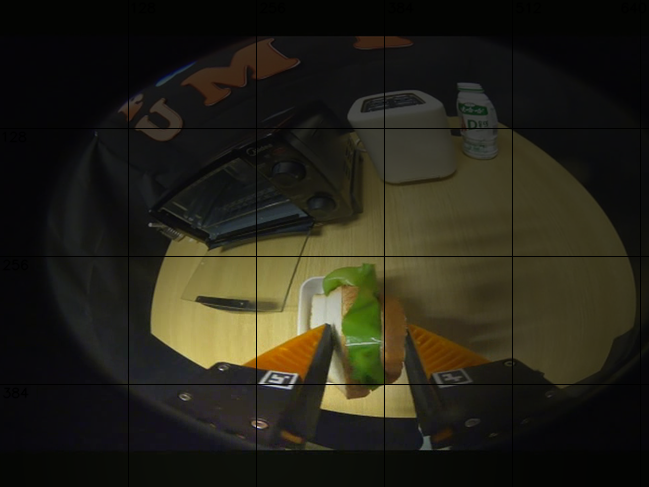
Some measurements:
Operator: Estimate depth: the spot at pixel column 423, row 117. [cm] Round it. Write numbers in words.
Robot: Nineteen centimetres
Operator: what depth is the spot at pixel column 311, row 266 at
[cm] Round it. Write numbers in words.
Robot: Thirty-two centimetres
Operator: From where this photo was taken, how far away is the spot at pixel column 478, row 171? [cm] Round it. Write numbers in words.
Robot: Twenty-six centimetres
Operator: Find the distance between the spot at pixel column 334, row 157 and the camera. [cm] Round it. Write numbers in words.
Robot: Twenty-seven centimetres
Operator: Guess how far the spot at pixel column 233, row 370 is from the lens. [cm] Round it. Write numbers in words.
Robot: Eight centimetres
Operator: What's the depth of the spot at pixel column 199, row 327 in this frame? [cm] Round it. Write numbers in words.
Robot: Forty centimetres
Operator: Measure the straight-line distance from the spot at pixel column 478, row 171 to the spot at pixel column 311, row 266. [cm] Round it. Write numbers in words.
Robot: Thirty centimetres
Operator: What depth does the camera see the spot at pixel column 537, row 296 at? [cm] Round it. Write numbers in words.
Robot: Fourteen centimetres
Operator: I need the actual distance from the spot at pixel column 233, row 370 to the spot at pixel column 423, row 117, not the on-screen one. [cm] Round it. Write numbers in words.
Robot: Thirty centimetres
